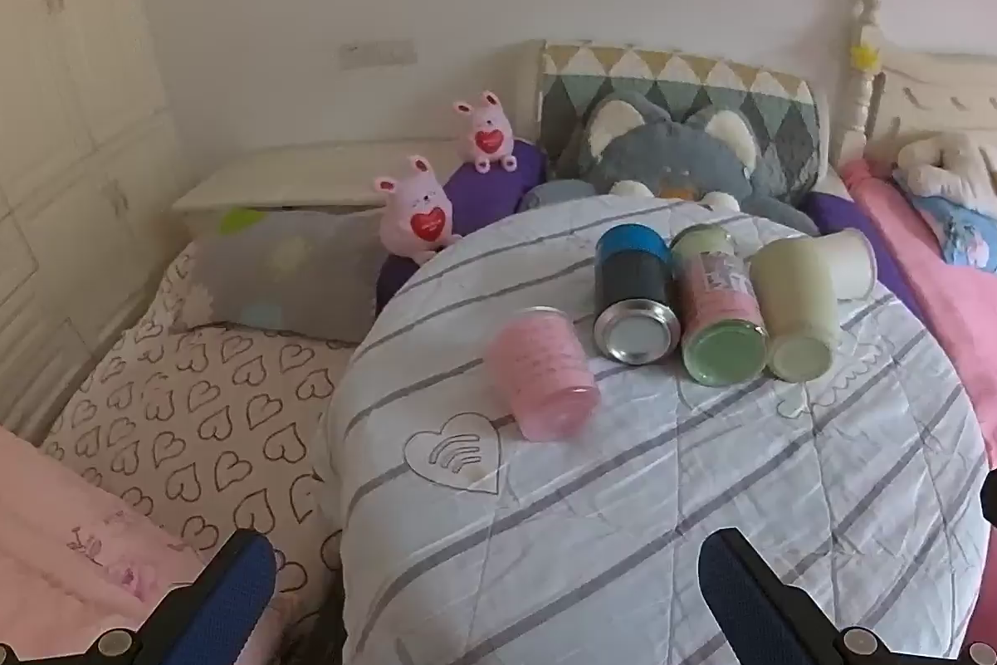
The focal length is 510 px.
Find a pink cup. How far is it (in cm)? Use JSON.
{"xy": [534, 359], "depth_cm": 31.6}
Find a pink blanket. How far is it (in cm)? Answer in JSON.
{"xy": [86, 557], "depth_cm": 52.2}
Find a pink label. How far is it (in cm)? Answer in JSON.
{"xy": [718, 290], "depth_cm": 33.9}
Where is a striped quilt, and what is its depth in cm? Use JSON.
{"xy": [525, 602], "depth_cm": 26.0}
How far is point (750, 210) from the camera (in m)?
0.886
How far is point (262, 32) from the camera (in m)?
1.239
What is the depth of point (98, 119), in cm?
119.3
